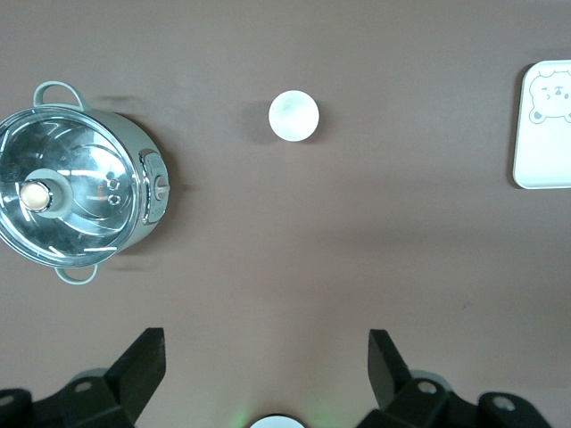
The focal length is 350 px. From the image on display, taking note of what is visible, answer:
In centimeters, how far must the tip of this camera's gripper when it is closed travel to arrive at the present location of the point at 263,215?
49.7

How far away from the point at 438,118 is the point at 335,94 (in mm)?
192

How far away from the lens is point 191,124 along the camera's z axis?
2.035ft

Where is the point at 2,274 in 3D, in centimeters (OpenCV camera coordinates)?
(-56.6, 11.1, 67.8)

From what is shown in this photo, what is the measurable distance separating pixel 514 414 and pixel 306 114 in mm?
503

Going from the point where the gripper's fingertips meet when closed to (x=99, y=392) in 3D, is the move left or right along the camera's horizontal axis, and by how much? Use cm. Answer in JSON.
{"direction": "left", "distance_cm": 4.7}

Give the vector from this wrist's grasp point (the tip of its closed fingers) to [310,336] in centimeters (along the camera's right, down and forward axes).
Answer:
(5.5, 18.1, 54.4)

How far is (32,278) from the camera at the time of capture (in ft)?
2.23

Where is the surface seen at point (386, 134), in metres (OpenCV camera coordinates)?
(0.178, -0.152, 0.625)

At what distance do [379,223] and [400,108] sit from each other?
212mm

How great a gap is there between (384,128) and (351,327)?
1.299 ft

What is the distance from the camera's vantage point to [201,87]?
0.61 m

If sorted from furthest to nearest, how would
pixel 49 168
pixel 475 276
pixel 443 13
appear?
pixel 475 276 → pixel 443 13 → pixel 49 168

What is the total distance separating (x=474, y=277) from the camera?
682 mm

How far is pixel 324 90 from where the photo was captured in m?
0.61

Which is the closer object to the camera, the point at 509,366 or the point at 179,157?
the point at 179,157

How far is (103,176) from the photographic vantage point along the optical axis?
55.0 cm

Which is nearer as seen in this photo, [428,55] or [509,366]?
[428,55]

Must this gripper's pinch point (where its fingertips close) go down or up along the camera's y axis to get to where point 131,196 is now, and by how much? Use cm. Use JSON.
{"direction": "up", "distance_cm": 9.5}

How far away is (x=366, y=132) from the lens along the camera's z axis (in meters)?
0.62

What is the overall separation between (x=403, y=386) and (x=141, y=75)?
64.9 cm

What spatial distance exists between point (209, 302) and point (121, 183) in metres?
0.29

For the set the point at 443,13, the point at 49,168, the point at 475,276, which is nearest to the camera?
the point at 49,168

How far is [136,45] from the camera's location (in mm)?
593

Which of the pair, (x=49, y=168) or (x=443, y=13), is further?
(x=443, y=13)

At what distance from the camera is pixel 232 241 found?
2.183ft

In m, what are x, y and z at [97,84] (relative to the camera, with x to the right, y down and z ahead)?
(-0.337, -0.236, 0.605)
